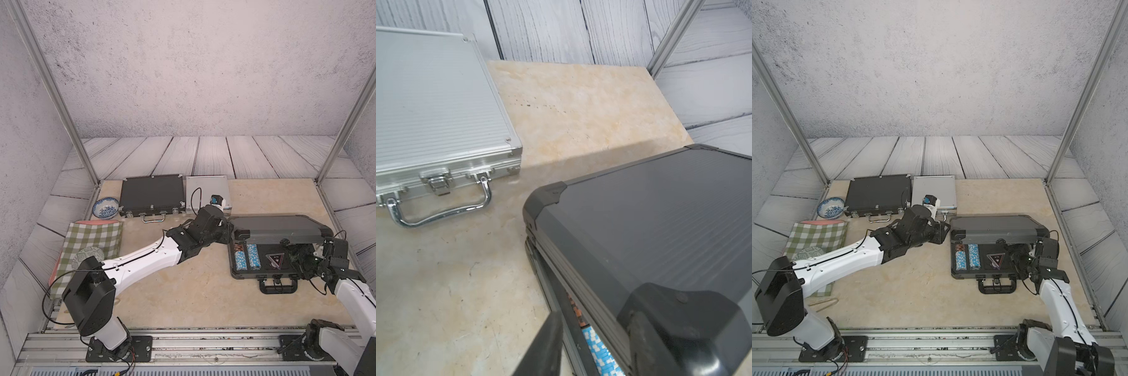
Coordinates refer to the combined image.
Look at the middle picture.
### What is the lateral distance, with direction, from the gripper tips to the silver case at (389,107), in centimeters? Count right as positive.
-21.6

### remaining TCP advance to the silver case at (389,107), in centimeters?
18.3

